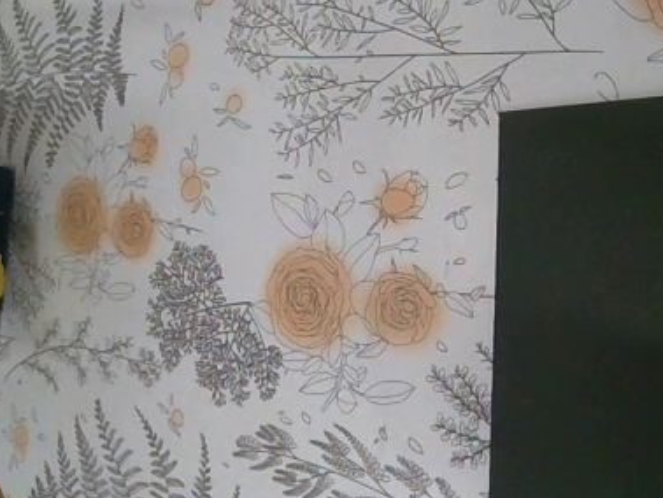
The distance from the camera to pixel (183, 446) comes out to 305 mm.
The distance from the camera to pixel (344, 341) comes out to 257 mm.
Pixel (163, 55) has a depth from the camera of 316 mm.
The distance from the camera to pixel (234, 332) is 289 mm.
Straight-line distance, pixel (234, 332) to pixel (658, 379): 165 mm.
Of pixel (78, 7) and pixel (360, 384), the camera is closer to pixel (360, 384).
The camera is separated from pixel (658, 379) by 194 mm.
